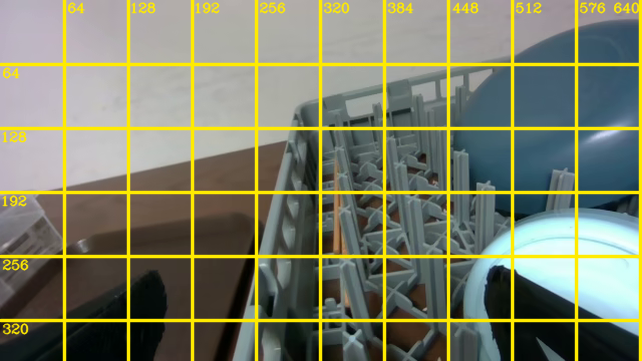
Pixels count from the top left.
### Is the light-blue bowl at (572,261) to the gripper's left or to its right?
Right.

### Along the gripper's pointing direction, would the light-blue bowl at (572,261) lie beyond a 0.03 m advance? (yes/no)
Yes.

